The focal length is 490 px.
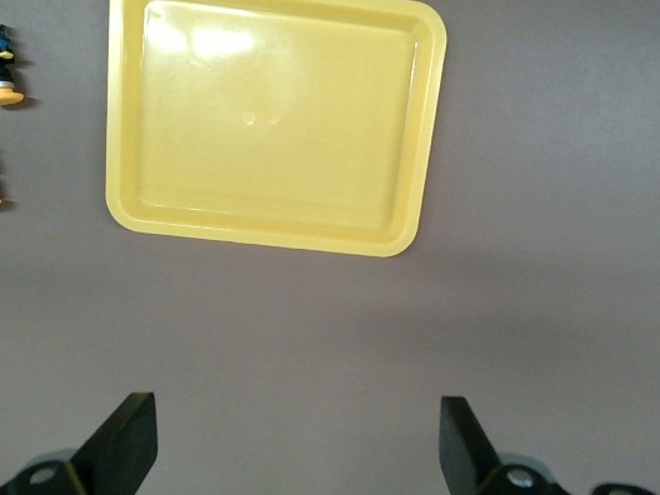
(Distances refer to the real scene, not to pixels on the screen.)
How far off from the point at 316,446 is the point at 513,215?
37.1 centimetres

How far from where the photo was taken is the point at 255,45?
0.500m

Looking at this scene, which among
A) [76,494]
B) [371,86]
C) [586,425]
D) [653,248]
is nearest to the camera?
[76,494]

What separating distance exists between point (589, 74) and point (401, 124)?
0.212 m

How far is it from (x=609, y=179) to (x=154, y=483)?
66.4 centimetres

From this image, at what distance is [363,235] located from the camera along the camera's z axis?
1.796 feet

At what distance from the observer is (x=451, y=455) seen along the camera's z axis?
0.134 meters

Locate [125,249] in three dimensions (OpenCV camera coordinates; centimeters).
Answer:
(-23.1, 0.2, 54.7)

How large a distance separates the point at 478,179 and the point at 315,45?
0.230 metres

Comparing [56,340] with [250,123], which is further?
[56,340]

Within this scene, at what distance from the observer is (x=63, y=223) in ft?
1.765

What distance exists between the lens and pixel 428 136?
51.2 cm

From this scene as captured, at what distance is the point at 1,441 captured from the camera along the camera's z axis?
0.598 metres

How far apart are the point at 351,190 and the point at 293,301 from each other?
14.6 centimetres

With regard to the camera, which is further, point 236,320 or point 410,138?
point 236,320

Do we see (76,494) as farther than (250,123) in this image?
No

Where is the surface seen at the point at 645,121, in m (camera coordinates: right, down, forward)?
(0.354, -0.141, 0.530)

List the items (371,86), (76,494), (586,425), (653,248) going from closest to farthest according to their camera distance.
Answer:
(76,494), (371,86), (653,248), (586,425)

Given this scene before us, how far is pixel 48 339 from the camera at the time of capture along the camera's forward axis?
56.9 cm

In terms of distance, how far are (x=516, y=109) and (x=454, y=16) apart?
4.74 inches

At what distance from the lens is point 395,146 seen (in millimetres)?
531

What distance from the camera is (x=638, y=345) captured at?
0.596 m

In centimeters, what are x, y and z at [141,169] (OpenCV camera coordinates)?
(-20.6, -8.6, 52.7)
